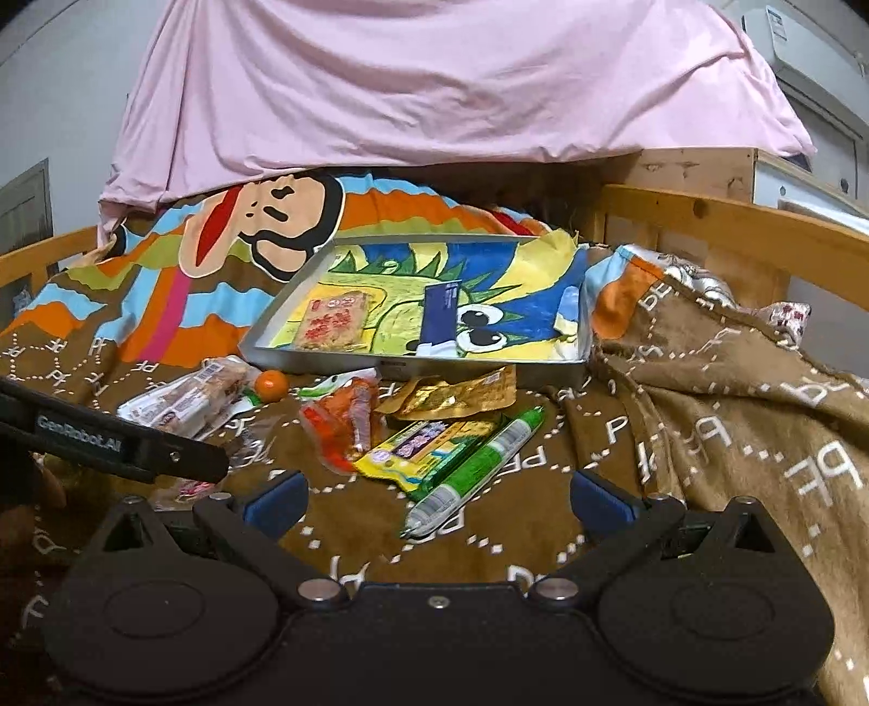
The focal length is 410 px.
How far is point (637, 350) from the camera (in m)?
0.305
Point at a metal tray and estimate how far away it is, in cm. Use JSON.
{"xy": [413, 365], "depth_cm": 35.2}
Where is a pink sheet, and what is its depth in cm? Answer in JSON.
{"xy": [435, 82], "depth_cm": 57.3}
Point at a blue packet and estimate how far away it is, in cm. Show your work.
Position in the image: (441, 314)
Edges: (422, 318), (457, 319)
Apparent size = √((457 - 422)² + (319 - 318)²) = 35 px
Physical size ≈ 3.8 cm
Depth = focal length × physical size / apparent size = 410 × 3.8 / 35 = 44.5 cm
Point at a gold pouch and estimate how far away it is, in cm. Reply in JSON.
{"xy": [457, 394], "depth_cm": 30.7}
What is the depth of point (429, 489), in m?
0.227
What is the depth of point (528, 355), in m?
0.376
